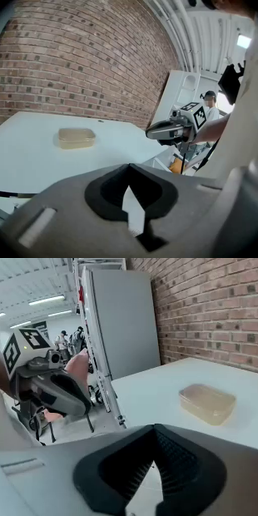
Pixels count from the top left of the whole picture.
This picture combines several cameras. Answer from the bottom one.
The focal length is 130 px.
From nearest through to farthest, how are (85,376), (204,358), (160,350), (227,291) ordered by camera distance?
(227,291) < (204,358) < (160,350) < (85,376)

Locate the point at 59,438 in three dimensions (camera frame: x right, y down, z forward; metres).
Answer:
(-0.816, 0.604, 1.426)

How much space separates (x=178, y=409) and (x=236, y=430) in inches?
7.11

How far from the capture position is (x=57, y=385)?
23.5 centimetres

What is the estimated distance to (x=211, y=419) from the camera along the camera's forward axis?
0.28m

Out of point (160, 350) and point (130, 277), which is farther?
point (160, 350)

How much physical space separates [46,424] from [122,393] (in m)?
1.68

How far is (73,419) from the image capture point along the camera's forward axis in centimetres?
171.5

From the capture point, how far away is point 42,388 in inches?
7.42

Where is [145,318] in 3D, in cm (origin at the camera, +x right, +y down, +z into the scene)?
(12.9, -58.4, 96.6)

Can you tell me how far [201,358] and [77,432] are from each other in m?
1.50

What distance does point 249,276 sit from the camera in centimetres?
25.0

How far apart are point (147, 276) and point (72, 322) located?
13.095ft

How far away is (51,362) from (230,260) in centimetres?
82.0

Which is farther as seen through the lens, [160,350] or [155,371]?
[160,350]

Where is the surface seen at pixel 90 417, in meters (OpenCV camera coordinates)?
(-0.514, 0.404, 1.703)

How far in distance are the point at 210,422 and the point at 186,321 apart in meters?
0.74

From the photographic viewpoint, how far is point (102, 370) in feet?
3.26

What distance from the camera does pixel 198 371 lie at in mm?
584

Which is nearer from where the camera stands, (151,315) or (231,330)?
(231,330)

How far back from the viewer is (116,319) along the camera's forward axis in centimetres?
89.2

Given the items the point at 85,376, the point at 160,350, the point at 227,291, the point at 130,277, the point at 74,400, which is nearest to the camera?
the point at 74,400

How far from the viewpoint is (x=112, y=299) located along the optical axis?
0.83 meters
